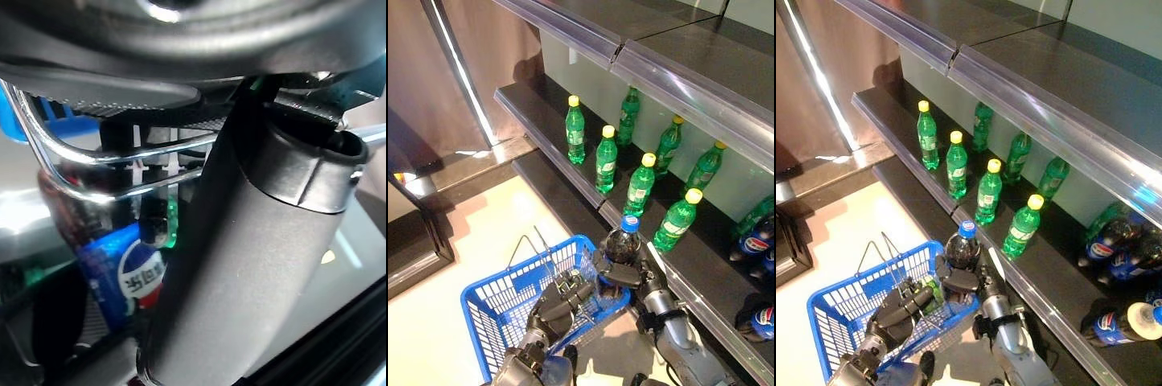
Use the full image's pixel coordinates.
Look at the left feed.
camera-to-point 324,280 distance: 73.4 centimetres
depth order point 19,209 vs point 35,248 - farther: Point 35,248
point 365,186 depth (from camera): 104.9 centimetres
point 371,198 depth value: 105.6 centimetres
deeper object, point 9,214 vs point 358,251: Point 358,251
